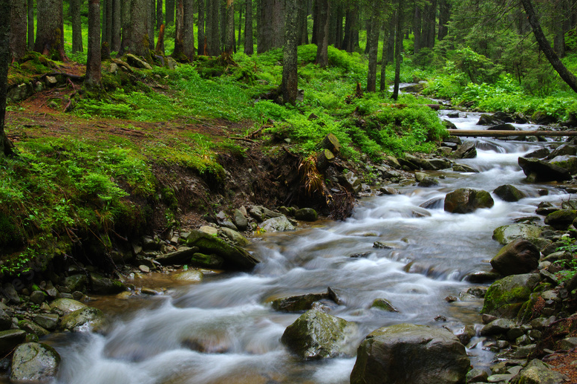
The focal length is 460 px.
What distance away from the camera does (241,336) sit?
605cm

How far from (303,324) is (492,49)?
1406 inches

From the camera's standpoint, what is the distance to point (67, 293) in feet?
21.2

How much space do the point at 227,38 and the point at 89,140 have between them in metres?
13.6

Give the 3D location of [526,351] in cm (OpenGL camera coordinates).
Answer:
(238, -160, -454)

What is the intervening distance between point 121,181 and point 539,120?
2110 cm

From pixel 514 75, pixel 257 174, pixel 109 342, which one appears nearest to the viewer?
pixel 109 342

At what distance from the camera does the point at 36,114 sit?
10.1m

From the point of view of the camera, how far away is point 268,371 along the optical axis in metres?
5.27

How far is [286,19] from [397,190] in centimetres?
593

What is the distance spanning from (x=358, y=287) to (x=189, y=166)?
418 cm

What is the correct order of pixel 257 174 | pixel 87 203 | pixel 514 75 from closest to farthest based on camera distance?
pixel 87 203
pixel 257 174
pixel 514 75

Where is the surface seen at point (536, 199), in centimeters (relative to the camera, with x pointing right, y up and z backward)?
(633, -19, -1156)

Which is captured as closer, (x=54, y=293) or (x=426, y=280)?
(x=54, y=293)

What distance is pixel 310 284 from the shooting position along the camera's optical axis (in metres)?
7.78

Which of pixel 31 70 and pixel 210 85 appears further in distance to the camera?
pixel 210 85

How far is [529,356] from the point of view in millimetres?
4337

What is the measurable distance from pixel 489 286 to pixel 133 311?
516 cm

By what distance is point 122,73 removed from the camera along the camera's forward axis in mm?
13562

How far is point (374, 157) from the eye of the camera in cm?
1490

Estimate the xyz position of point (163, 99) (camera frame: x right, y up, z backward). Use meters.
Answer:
(-3.54, 2.62, -13.19)

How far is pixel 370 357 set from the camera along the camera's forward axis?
14.7 feet

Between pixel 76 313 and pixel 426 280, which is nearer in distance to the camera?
pixel 76 313
